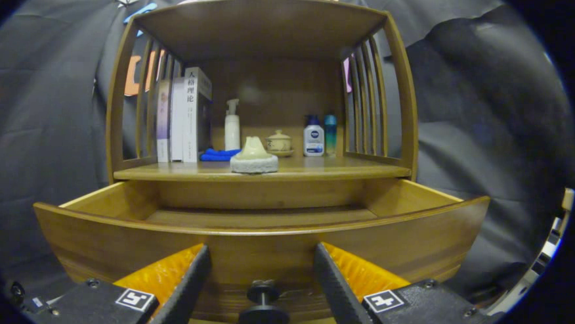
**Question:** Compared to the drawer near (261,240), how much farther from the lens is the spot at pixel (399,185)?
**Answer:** 8.0 inches

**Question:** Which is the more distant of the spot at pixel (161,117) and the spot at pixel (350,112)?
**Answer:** the spot at pixel (350,112)

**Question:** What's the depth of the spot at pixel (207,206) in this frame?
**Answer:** 17.1 inches

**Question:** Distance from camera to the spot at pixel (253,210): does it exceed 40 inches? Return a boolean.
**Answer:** false

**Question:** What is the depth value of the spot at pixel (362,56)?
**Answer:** 19.4 inches

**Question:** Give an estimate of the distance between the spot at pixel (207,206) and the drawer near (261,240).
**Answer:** 13.4 inches

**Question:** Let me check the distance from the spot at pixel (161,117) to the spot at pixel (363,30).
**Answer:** 22.1 inches

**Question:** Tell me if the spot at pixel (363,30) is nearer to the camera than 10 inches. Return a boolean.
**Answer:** false

